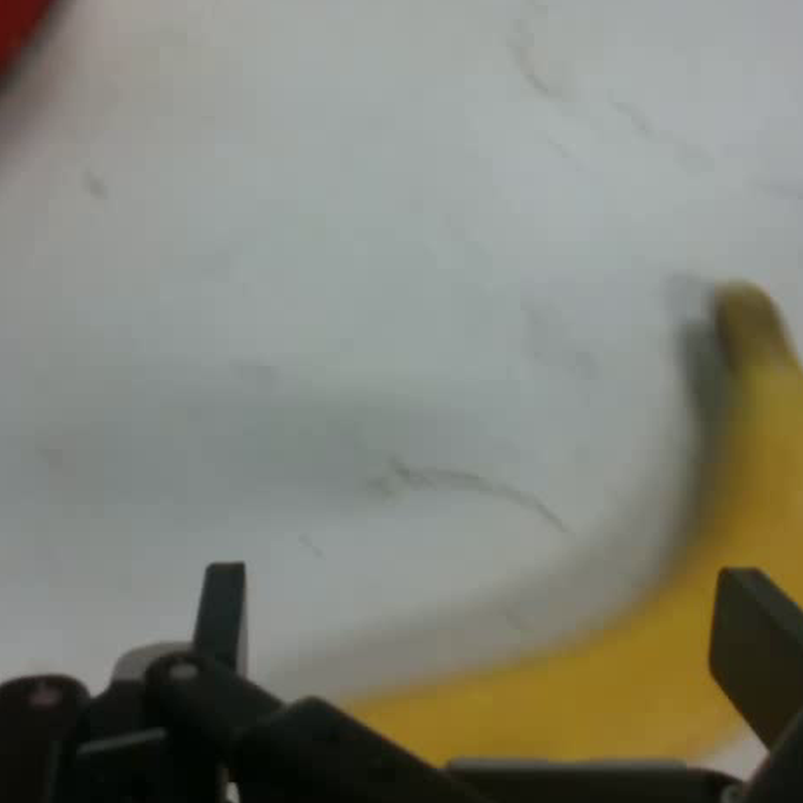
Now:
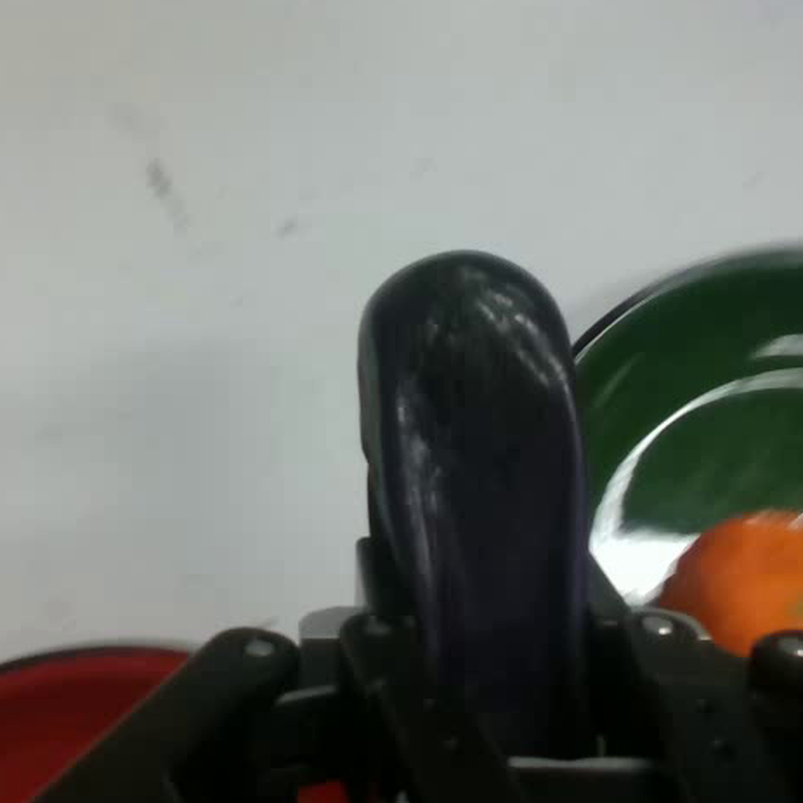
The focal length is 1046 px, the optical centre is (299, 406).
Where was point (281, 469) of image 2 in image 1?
out of view
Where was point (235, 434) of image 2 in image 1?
out of view
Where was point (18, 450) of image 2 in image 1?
out of view
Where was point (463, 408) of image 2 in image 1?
out of view
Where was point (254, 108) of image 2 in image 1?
out of view
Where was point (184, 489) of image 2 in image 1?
out of view
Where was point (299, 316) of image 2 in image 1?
out of view
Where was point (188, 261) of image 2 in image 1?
out of view
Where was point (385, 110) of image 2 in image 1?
out of view
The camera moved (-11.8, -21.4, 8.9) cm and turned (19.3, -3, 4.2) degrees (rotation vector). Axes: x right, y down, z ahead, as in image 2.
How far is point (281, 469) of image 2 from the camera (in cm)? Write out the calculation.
In image 1: out of view, so can't triangulate
Depth ≈ 35.4 cm
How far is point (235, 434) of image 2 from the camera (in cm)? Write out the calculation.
In image 1: out of view, so can't triangulate
Depth ≈ 36.1 cm
